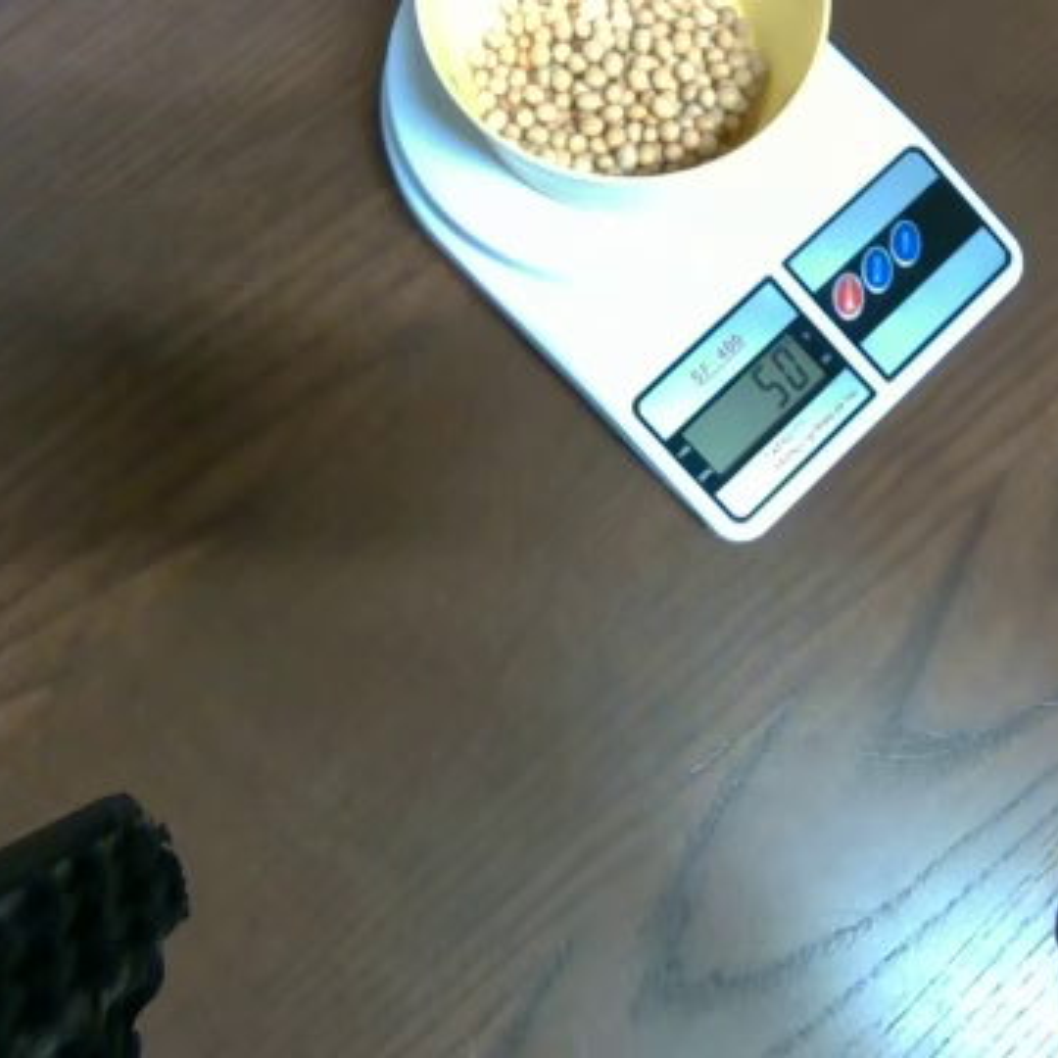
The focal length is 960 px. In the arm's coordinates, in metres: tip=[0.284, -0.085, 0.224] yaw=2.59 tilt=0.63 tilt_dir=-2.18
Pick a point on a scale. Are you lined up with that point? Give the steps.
Scale: at (747, 312)
Spot straight below the gripper: (596, 746)
Offset right in the image ~ 0.049 m
Offset up in the image ~ 0.147 m
Image right, in the arm's axes = (cos(yaw), sin(yaw)) = (cos(2.59), sin(2.59)) = (-0.852, 0.524)
Image up, in the arm's axes = (-sin(yaw), cos(yaw)) = (-0.524, -0.852)
Move = offset right * image right + offset up * image up = 0.049 * (-0.852, 0.524) + 0.147 * (-0.524, -0.852) = (-0.119, -0.100) m
New position = tip + move = (0.284, -0.085) + (-0.119, -0.100) = (0.165, -0.185) m
Length of the move = sqrt((-0.119)**2 + (-0.100)**2) = 0.155 m
Lined up (within 0.02 m)? 0.155 >= 0.02, so no
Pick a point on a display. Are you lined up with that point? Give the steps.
Display: at (780, 380)
Spot straight below the gripper: (596, 746)
Offset right in the image ~ 0.061 m
Offset up in the image ~ 0.124 m
Image right, in the arm's axes = (cos(yaw), sin(yaw)) = (cos(2.59), sin(2.59)) = (-0.852, 0.524)
Image up, in the arm's axes = (-sin(yaw), cos(yaw)) = (-0.524, -0.852)
Move = offset right * image right + offset up * image up = 0.061 * (-0.852, 0.524) + 0.124 * (-0.524, -0.852) = (-0.117, -0.074) m
New position = tip + move = (0.284, -0.085) + (-0.117, -0.074) = (0.167, -0.159) m
Length of the move = sqrt((-0.117)**2 + (-0.074)**2) = 0.138 m
Lined up (within 0.02 m)? 0.138 >= 0.02, so no
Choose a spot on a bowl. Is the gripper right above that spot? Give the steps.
Bowl: at (577, 189)
Spot straight below the gripper: (596, 746)
Offset right in the image ~ -0.008 m
Offset up in the image ~ 0.164 m
Image right, in the arm's axes = (cos(yaw), sin(yaw)) = (cos(2.59), sin(2.59)) = (-0.852, 0.524)
Image up, in the arm's axes = (-sin(yaw), cos(yaw)) = (-0.524, -0.852)
Move = offset right * image right + offset up * image up = -0.008 * (-0.852, 0.524) + 0.164 * (-0.524, -0.852) = (-0.079, -0.144) m
New position = tip + move = (0.284, -0.085) + (-0.079, -0.144) = (0.205, -0.229) m
Length of the move = sqrt((-0.079)**2 + (-0.144)**2) = 0.164 m
Lined up (within 0.02 m)? 0.164 >= 0.02, so no
